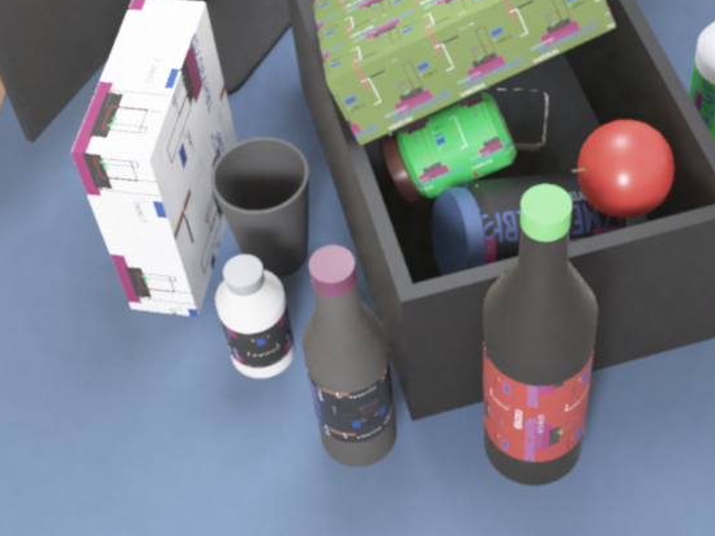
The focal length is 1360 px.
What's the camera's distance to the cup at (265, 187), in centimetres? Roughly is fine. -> Maybe 115 cm.
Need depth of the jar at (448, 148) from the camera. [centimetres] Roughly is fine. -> The jar at (448, 148) sits about 103 cm away.
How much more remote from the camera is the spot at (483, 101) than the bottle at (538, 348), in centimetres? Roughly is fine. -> I'd say 16 cm.
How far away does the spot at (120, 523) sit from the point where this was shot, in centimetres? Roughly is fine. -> It's 104 cm away.
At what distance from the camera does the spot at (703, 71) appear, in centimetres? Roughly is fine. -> Its depth is about 112 cm.
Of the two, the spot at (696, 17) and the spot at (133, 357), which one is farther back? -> The spot at (696, 17) is the more distant one.
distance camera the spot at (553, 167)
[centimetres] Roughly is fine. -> It's about 121 cm away.
